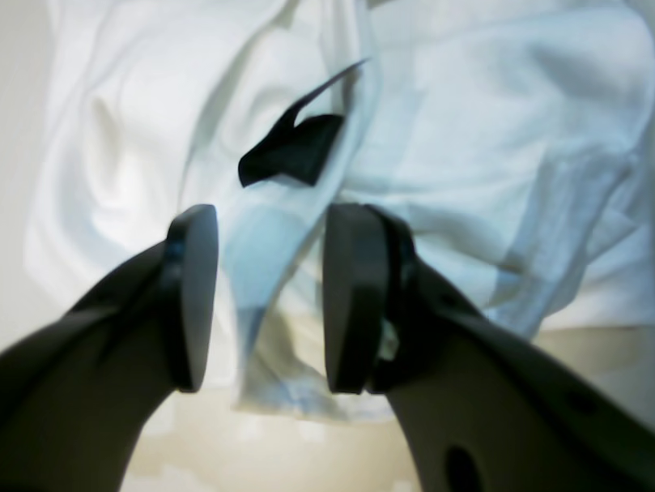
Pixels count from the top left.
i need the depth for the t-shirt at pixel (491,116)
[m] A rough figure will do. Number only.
0.13

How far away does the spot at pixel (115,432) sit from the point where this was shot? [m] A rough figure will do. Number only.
0.08

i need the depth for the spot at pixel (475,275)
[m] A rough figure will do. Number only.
0.14

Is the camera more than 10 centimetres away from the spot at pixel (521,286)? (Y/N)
Y.

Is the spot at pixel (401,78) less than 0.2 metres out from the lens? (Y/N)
Y.

